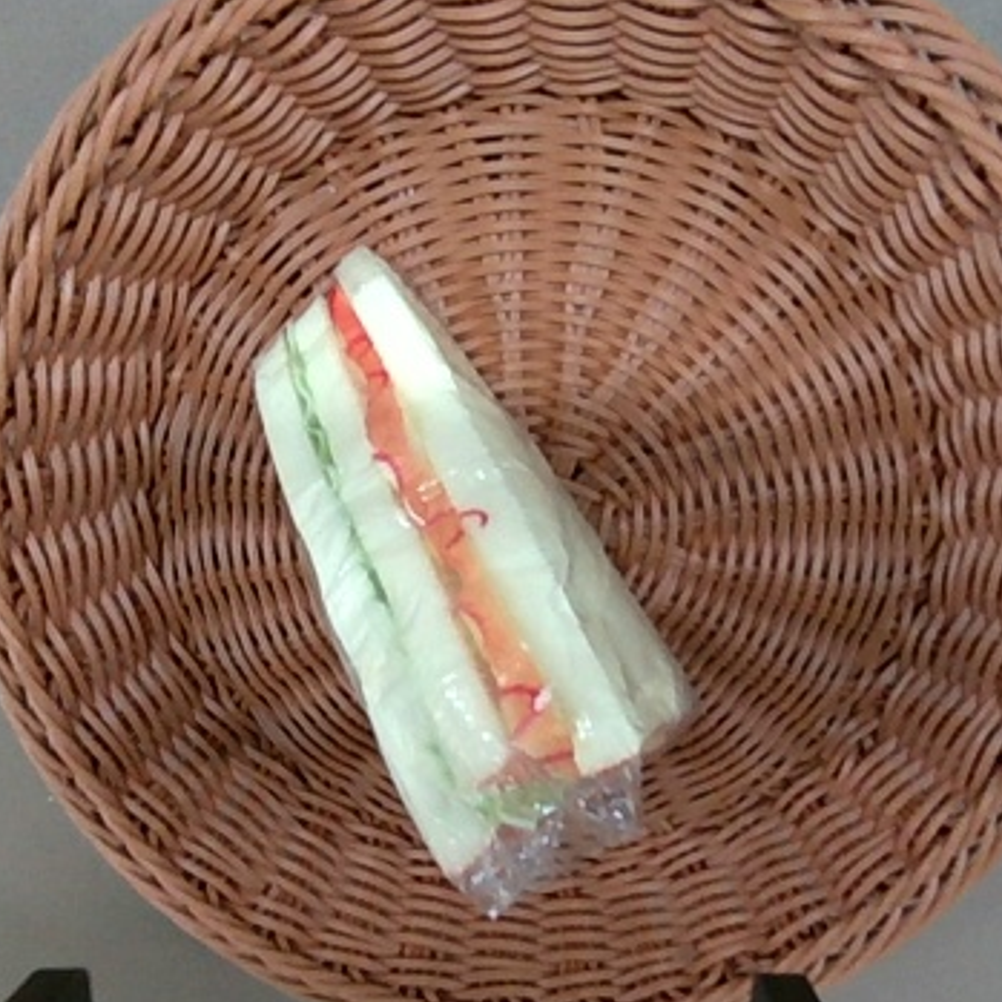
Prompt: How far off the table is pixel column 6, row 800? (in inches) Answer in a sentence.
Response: Its height is 0.0 inches.

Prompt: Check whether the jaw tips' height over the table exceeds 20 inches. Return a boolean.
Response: False.

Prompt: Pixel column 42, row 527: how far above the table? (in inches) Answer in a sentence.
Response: Its height is 1.7 inches.

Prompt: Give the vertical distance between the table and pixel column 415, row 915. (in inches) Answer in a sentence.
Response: It's 1.2 inches up.

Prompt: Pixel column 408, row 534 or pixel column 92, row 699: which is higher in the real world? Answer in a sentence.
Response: It's pixel column 408, row 534.

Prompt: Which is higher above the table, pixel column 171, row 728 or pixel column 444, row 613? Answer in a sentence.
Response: Pixel column 444, row 613 is higher.

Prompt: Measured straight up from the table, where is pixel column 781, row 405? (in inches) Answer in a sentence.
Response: Its height is 0.6 inches.

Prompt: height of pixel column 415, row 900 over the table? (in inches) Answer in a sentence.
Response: Its height is 1.1 inches.

